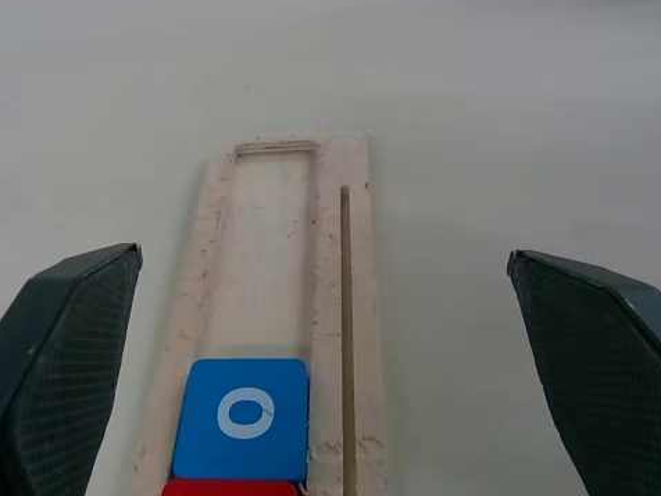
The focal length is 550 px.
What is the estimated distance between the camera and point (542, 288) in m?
0.10

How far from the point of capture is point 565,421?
0.288 feet

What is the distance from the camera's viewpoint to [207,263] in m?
0.18

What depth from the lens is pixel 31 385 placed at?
2.34 inches

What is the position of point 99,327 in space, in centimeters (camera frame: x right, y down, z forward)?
(-3.4, 1.2, 7.9)

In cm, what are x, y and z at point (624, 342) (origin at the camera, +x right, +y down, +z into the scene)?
(3.8, 1.2, 7.4)

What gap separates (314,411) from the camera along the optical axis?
141 millimetres

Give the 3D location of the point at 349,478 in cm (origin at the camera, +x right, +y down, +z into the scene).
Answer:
(0.4, 5.4, 13.0)

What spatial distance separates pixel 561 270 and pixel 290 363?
0.08 m

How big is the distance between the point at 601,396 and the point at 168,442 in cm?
10.0

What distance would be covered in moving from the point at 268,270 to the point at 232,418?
0.06 m

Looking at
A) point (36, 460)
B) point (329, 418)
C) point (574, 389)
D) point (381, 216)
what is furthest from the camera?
point (381, 216)

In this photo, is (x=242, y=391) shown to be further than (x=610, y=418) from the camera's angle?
Yes

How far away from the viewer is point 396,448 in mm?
148

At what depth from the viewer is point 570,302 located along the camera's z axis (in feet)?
0.29

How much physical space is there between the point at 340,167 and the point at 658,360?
15.6 cm

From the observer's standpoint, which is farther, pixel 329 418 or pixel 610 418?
pixel 329 418

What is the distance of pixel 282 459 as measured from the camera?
0.418 ft

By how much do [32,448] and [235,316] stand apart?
0.361ft

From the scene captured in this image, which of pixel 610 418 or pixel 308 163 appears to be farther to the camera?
pixel 308 163

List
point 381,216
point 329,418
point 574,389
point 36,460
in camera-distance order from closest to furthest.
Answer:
point 36,460
point 574,389
point 329,418
point 381,216

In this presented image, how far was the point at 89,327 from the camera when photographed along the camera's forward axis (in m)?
0.07

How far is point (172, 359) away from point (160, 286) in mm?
40
